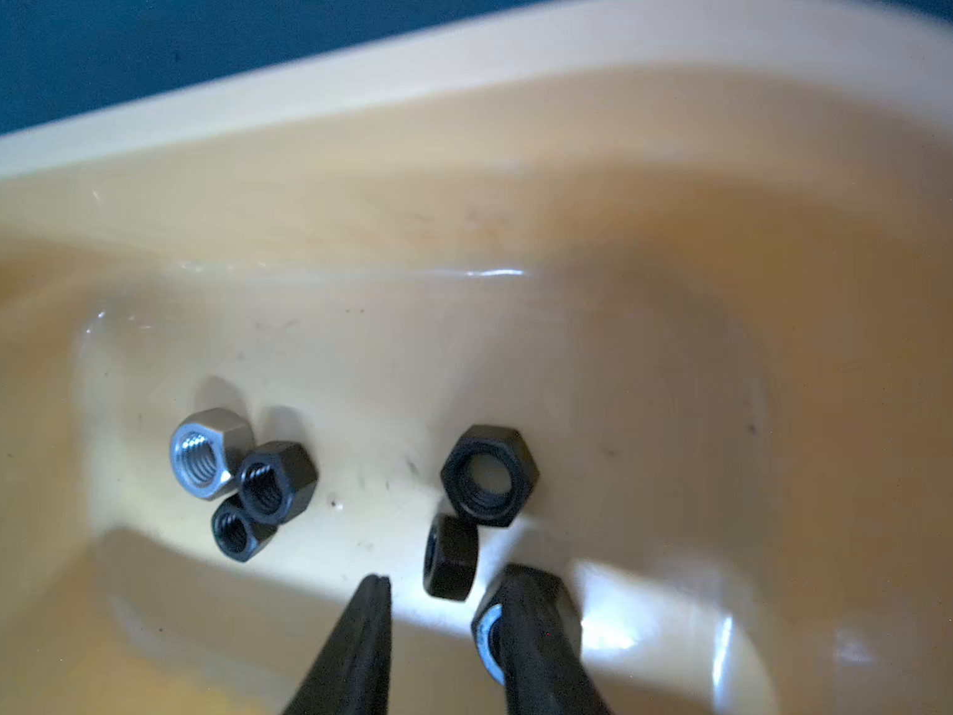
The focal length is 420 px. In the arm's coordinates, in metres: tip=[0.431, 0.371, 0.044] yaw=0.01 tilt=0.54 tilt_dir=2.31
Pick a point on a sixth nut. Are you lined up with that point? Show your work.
Sixth nut: pixel (487, 636)
Where the gripper would land: (449, 585)
Offset right in the image ≈ 0.010 m
Offset up in the image ≈ -0.009 m
Image right, in the arm's axes = (cos(yaw), sin(yaw)) = (cos(0.01), sin(0.01)) = (1.000, 0.010)
Image up, in the arm's axes = (-sin(yaw), cos(yaw)) = (-0.010, 1.000)
Move = offset right × image right + offset up × image up = 0.010 × (1.000, 0.010) + (-0.009) × (-0.010, 1.000) = (0.010, -0.009) m
Goal = tip + move = (0.431, 0.371) + (0.010, -0.009) = (0.441, 0.362) m
Length of the move = √(0.010² + (-0.009)²) = 0.013 m
Lined up (within 0.02 m)? 0.013 < 0.02, so yes
